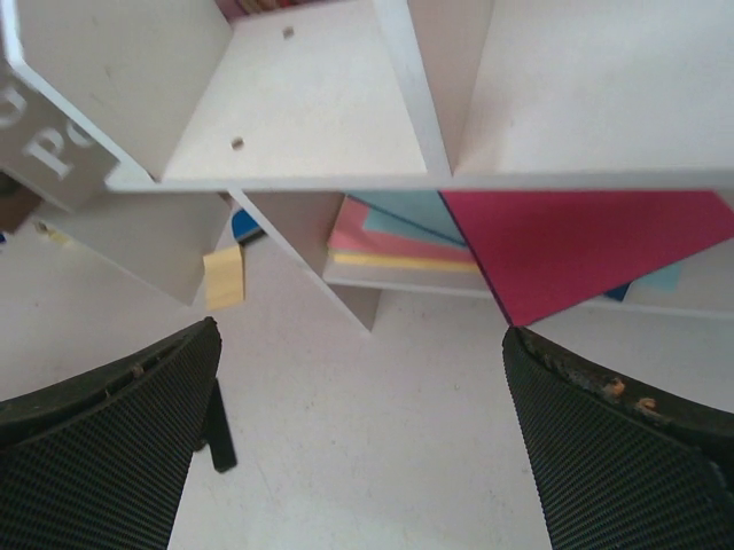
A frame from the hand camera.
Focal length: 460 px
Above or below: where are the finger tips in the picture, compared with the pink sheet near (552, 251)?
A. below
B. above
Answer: A
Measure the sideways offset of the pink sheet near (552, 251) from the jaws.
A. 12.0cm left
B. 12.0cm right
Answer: B
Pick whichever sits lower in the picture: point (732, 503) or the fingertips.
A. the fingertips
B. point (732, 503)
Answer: B
